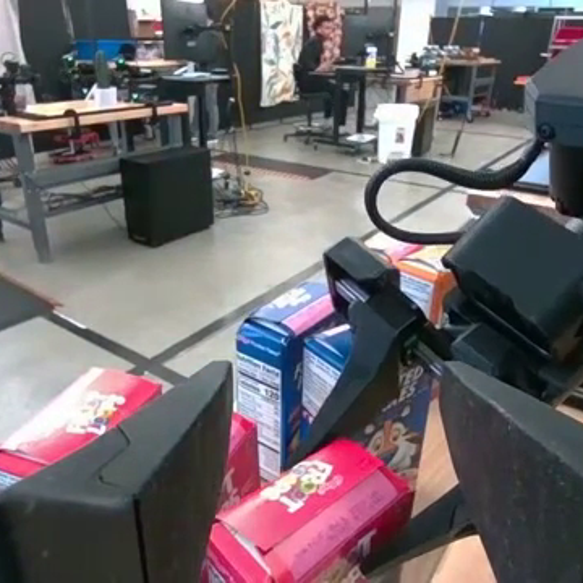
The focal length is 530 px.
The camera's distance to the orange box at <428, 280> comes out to 395mm.
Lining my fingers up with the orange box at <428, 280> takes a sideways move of 88mm to the right.
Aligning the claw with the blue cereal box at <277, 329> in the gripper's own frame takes 22mm to the left and 68mm down.
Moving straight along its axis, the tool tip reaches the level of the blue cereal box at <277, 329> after 186mm.
